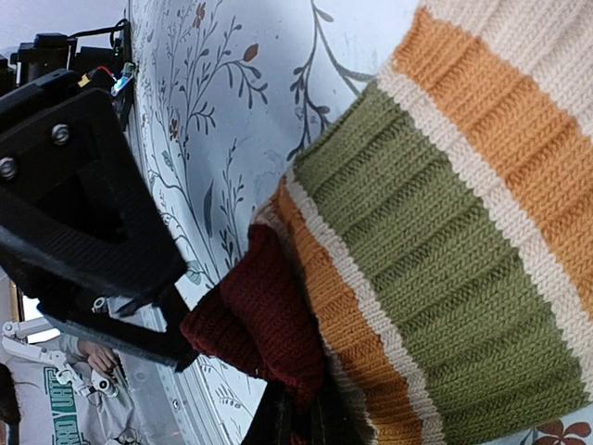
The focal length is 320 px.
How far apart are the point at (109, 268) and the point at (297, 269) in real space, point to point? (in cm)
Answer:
5.0 cm
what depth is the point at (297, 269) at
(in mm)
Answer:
88 mm
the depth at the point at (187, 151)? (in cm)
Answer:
17.5 cm
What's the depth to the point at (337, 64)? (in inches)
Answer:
3.4 in
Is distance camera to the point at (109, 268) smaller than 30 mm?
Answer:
no
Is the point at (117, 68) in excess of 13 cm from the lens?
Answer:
yes
